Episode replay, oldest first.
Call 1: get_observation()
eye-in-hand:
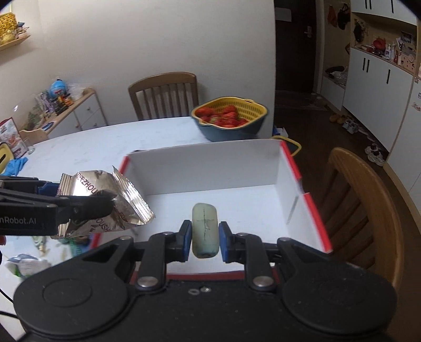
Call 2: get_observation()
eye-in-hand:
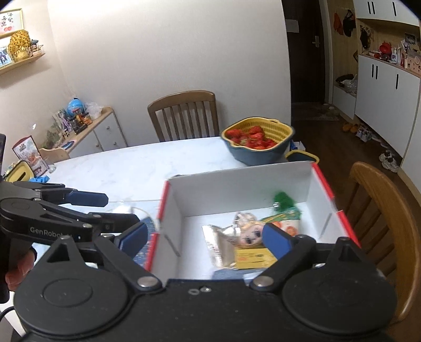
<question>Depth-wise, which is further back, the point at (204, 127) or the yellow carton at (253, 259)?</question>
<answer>the point at (204, 127)</answer>
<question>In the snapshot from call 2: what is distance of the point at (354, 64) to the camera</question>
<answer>167.0 cm</answer>
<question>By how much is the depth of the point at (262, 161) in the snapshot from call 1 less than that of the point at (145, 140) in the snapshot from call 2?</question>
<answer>112.9 cm</answer>
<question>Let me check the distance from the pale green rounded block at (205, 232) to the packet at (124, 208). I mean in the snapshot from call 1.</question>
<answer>7.3 cm</answer>
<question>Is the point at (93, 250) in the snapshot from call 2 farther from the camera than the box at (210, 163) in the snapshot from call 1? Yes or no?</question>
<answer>no</answer>
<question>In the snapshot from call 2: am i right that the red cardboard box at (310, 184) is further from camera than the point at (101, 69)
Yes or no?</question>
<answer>no</answer>
